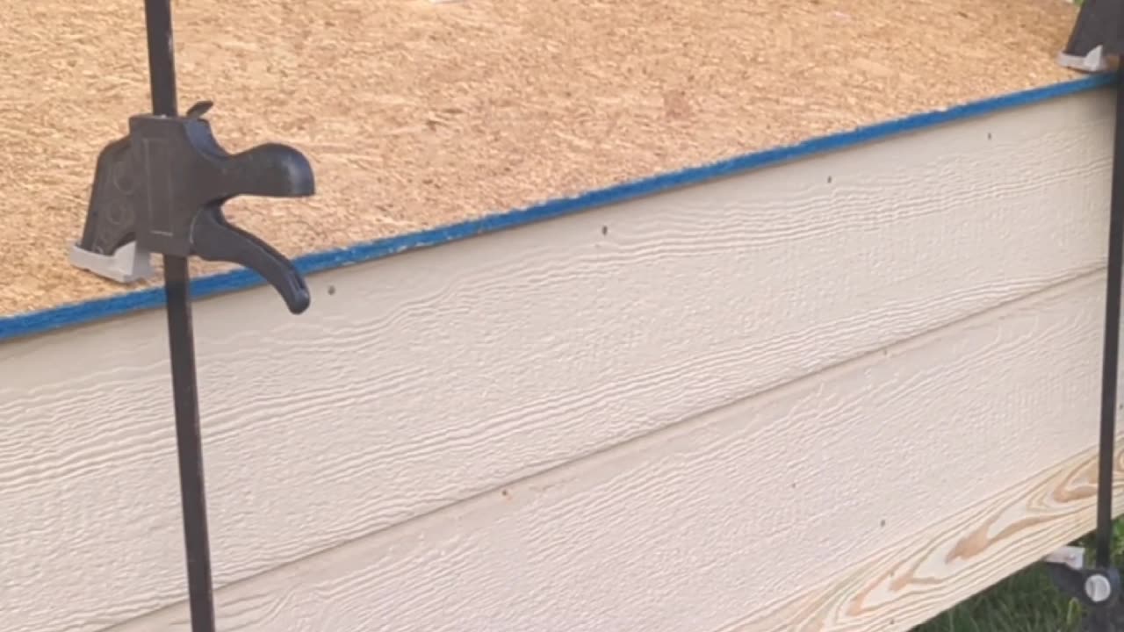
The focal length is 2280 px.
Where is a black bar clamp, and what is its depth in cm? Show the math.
Position in the image: (187, 200)
Edge pixels: (90, 198), (313, 193)
Apparent size = √((313 - 90)² + (198 - 193)²) = 223 px
True size ≈ 15.0 cm
Depth = focal length · true size / apparent size = 2280 · 15.0 / 223 = 153.4 cm
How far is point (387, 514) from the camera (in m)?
1.767
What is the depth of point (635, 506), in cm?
199.2
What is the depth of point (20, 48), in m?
1.860
